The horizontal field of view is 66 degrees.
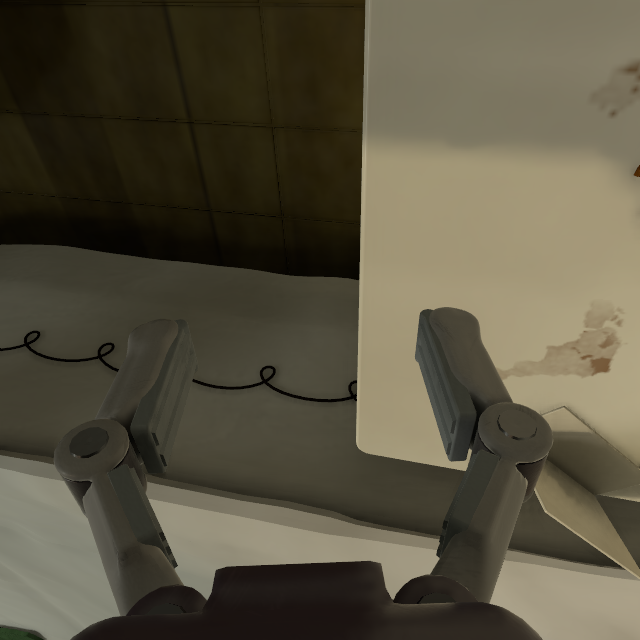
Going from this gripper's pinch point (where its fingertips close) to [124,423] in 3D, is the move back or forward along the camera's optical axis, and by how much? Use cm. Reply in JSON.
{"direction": "back", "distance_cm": 2.3}

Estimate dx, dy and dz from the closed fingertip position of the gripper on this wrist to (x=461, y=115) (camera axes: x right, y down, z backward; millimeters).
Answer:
(61, -91, -81)

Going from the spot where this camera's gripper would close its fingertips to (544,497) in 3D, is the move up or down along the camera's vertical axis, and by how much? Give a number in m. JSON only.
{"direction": "down", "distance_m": 0.094}

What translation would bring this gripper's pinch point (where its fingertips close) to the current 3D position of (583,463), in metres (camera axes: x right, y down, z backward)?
(0.183, 0.090, -0.216)

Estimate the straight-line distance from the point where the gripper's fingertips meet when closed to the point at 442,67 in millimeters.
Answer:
136

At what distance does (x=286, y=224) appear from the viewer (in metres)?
0.835

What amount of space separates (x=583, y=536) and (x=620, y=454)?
0.230ft

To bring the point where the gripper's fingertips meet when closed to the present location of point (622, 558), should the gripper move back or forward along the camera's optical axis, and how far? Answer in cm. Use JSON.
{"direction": "forward", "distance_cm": 18.0}

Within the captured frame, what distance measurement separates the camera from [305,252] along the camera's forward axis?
867 mm

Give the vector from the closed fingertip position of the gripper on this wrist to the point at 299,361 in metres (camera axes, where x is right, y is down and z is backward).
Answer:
(-0.021, 0.042, -0.467)

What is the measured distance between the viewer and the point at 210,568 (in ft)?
1.637

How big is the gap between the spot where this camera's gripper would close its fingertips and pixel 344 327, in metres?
0.505

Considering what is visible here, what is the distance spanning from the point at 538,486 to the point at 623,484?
99 millimetres

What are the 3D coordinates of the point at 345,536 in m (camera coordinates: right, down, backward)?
(0.021, 0.177, -0.402)

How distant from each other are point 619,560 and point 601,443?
2.68 inches

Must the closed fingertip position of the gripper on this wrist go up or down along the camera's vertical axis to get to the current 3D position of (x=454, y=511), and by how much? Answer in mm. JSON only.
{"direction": "down", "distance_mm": 22}

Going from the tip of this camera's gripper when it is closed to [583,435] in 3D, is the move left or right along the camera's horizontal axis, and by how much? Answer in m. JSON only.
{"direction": "right", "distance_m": 0.173}

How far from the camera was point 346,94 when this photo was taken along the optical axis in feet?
2.185

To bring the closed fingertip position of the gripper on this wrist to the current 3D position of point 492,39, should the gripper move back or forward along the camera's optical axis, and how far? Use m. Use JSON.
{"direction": "forward", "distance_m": 0.060}

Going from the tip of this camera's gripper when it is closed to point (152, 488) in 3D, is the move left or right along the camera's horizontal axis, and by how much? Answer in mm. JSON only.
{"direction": "left", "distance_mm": 145}
